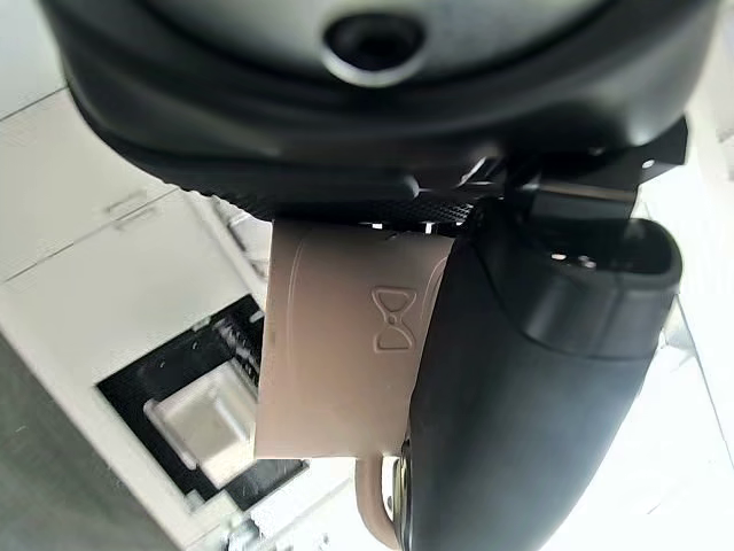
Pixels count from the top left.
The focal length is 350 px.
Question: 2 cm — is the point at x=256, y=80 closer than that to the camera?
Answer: no

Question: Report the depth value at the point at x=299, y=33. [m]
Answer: 0.041 m

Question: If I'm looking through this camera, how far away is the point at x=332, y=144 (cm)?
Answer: 5.1 cm

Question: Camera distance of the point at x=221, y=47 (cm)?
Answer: 4.4 cm

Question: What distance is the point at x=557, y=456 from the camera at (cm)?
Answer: 6.4 cm

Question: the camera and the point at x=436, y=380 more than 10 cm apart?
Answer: no

